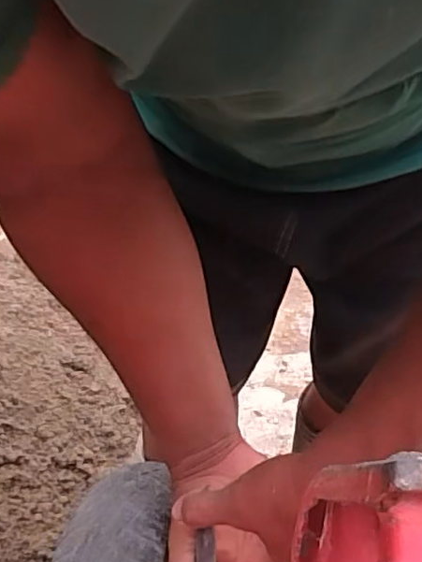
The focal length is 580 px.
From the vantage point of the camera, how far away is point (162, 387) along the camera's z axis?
1.336ft

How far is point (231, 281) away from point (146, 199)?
14.8cm

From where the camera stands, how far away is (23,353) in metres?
1.13

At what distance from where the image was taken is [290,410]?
115.4cm

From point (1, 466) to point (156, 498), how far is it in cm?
56.9

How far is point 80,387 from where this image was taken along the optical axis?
1127mm

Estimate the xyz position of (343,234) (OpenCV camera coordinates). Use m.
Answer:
(0.111, -0.034, 0.495)

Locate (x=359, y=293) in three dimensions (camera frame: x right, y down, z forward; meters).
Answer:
(0.139, 0.014, 0.545)

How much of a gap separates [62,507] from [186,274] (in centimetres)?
67.8

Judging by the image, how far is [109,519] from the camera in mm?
409

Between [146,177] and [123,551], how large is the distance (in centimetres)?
24.9

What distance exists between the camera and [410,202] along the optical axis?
47.2 cm

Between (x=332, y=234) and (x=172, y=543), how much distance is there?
0.28m

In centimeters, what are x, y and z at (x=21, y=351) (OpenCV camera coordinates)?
(-34.6, 14.1, 113.1)

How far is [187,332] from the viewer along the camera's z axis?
41.9 centimetres

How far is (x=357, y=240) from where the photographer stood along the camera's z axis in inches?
19.62

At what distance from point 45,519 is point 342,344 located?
61.1cm

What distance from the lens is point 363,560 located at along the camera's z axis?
182 mm

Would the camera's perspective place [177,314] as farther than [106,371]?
No
